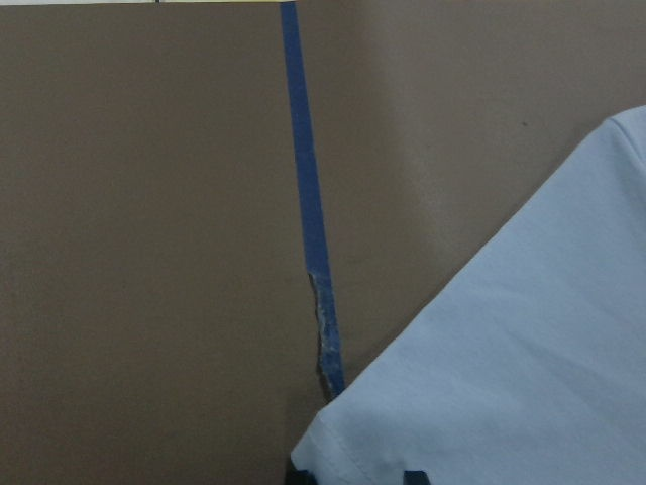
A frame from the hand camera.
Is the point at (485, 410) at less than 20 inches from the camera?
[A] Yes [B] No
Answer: A
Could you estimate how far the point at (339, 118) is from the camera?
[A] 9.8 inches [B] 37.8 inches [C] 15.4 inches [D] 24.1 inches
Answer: A
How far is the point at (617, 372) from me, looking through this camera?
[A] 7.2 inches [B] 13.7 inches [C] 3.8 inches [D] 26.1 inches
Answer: A
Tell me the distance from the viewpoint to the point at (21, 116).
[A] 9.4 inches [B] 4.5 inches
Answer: A
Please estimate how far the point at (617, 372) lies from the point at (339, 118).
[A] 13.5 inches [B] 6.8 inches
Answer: B
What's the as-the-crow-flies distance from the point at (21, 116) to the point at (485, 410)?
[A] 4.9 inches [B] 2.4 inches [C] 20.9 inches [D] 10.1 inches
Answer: D
